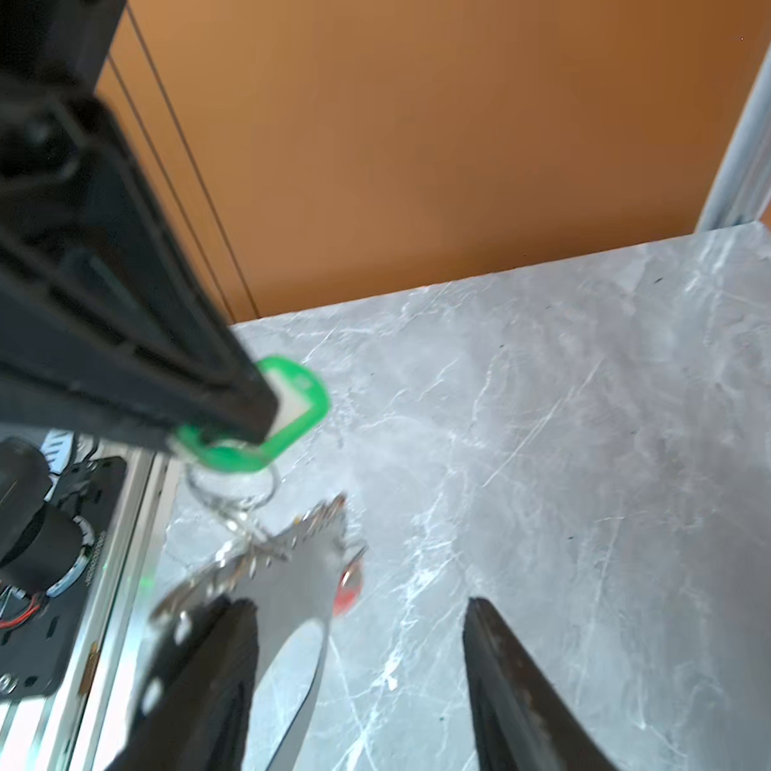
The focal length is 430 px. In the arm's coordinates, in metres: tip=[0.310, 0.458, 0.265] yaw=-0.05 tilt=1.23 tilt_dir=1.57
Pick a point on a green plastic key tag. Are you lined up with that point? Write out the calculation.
Green plastic key tag: at (299, 389)
Spot straight below the gripper: (414, 744)
Gap right in the picture ≈ -0.011 m
Gap up in the picture ≈ 0.045 m
Picture right, in the arm's axes = (cos(yaw), sin(yaw)) = (cos(-0.05), sin(-0.05)) = (0.999, -0.050)
Picture up, in the arm's axes = (-sin(yaw), cos(yaw)) = (0.050, 0.999)
Move = gap right × picture right + gap up × picture up = -0.011 × (0.999, -0.050) + 0.045 × (0.050, 0.999) = (-0.009, 0.046) m
Goal = tip + move = (0.310, 0.458) + (-0.009, 0.046) = (0.301, 0.504) m
Length of the move = √((-0.009)² + 0.046²) = 0.047 m
Lined up (within 0.02 m)? 0.047 ≥ 0.02, so no
